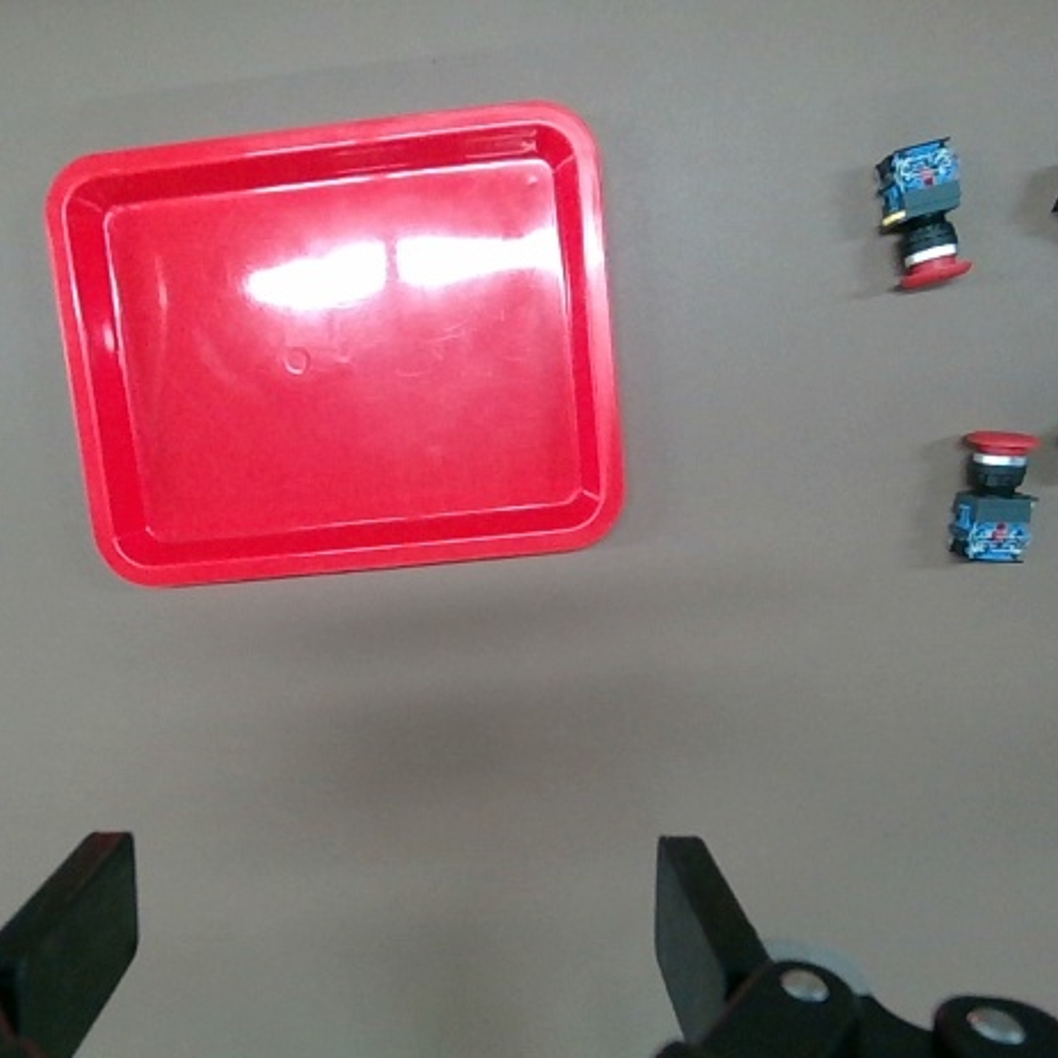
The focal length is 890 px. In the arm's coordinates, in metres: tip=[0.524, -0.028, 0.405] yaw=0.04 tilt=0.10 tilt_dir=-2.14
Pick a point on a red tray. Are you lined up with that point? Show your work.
Red tray: at (338, 329)
Spot straight below the gripper: (473, 510)
Offset right in the picture ≈ -0.082 m
Offset up in the picture ≈ 0.116 m
Picture right, in the arm's axes = (cos(yaw), sin(yaw)) = (cos(0.04), sin(0.04)) = (0.999, 0.040)
Picture up, in the arm's axes = (-sin(yaw), cos(yaw)) = (-0.040, 0.999)
Move = offset right × picture right + offset up × picture up = -0.082 × (0.999, 0.040) + 0.116 × (-0.040, 0.999) = (-0.087, 0.113) m
New position = tip + move = (0.524, -0.028) + (-0.087, 0.113) = (0.437, 0.085) m
Distance to move = √((-0.087)² + 0.113²) = 0.143 m
Lined up (within 0.02 m)? 0.143 ≥ 0.02, so no
